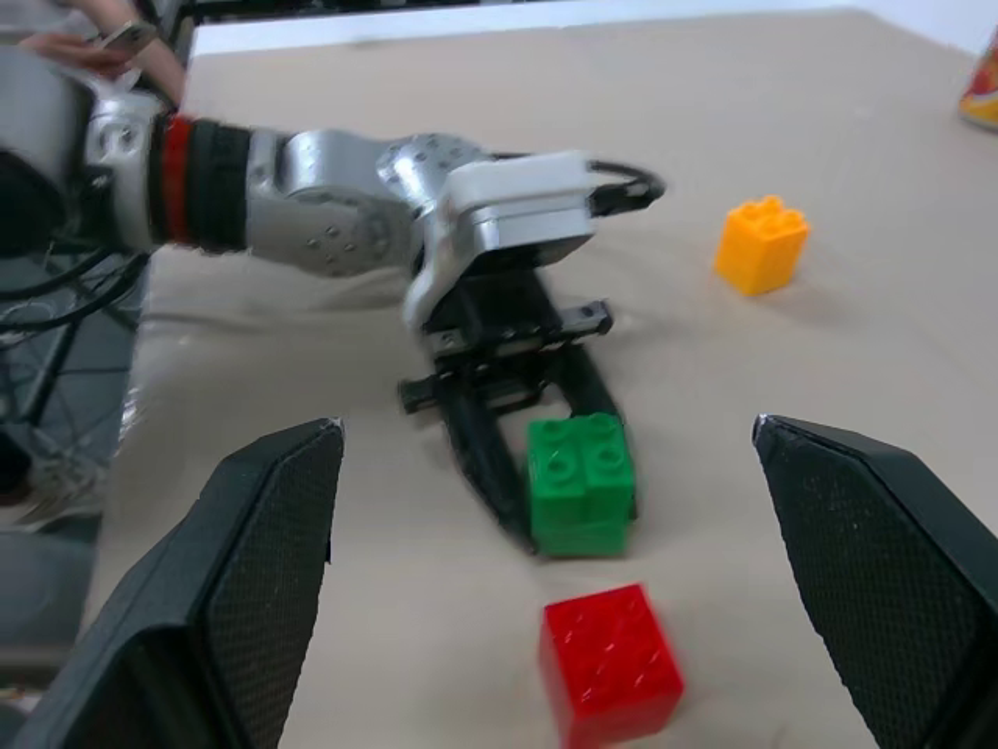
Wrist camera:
Operator: Which of the yellow cube at x=764, y=234 or the red cube at x=608, y=663 does not have the other one to its right, from the camera's view?
Robot: The yellow cube
Operator: Which of the red cube at x=608, y=663 or the yellow cube at x=764, y=234 survives longer if the picture is cropped upward from its bottom?
Robot: The yellow cube
Operator: If you covered the right half of this photo with your hand, would most of the yellow cube at x=764, y=234 still be visible?
Robot: No
Operator: If someone said the red cube at x=608, y=663 is nearer the camera than the yellow cube at x=764, y=234, would they be right or wrong?
Robot: Right
